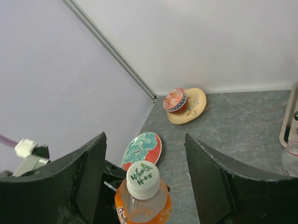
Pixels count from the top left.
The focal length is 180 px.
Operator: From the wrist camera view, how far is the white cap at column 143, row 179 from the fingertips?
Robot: 36 millimetres.
